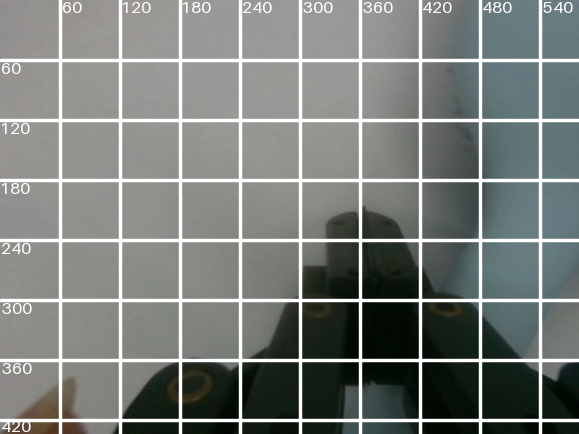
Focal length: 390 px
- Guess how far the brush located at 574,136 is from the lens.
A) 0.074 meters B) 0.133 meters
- A)
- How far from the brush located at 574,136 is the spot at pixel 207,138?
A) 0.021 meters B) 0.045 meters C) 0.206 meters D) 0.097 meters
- D)
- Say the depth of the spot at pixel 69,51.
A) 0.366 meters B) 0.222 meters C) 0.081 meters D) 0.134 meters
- D)
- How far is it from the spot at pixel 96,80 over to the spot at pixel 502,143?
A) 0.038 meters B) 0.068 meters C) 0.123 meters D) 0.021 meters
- C)
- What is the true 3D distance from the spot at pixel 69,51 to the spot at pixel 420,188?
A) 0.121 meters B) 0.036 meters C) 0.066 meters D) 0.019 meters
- A)
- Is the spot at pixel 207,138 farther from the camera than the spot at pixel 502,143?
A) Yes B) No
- A)
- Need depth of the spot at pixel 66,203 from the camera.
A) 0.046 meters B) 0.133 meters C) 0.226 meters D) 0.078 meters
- B)
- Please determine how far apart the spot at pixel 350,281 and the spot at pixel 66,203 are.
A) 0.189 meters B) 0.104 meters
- B)
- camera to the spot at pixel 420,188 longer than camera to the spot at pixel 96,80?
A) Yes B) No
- B)
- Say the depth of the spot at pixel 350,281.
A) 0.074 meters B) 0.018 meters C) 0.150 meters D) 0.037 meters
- A)
